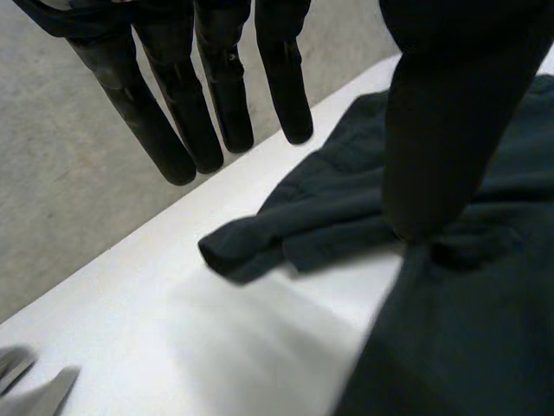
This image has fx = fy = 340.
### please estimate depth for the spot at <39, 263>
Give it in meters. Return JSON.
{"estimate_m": 0.552}

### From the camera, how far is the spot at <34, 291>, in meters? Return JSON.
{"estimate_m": 0.553}

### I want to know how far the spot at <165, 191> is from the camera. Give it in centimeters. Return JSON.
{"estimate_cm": 65.0}

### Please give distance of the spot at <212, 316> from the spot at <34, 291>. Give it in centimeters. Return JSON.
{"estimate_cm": 42.5}

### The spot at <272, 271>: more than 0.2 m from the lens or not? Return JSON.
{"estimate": true}

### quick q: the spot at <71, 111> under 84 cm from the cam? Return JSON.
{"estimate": true}

